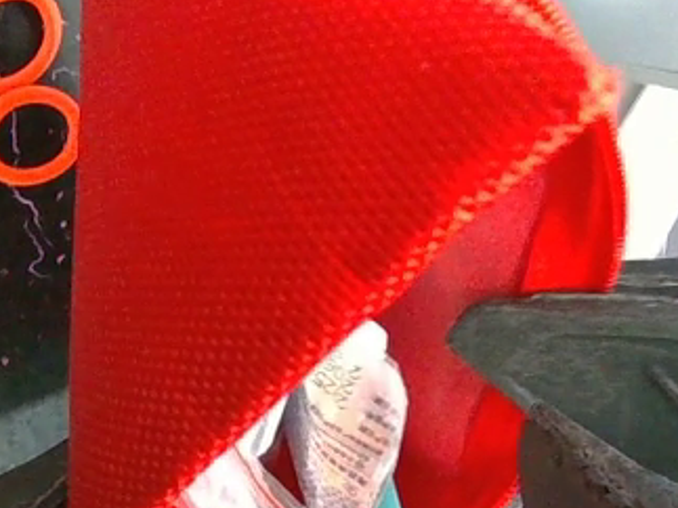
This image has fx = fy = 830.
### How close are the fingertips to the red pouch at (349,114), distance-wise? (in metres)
0.087 m

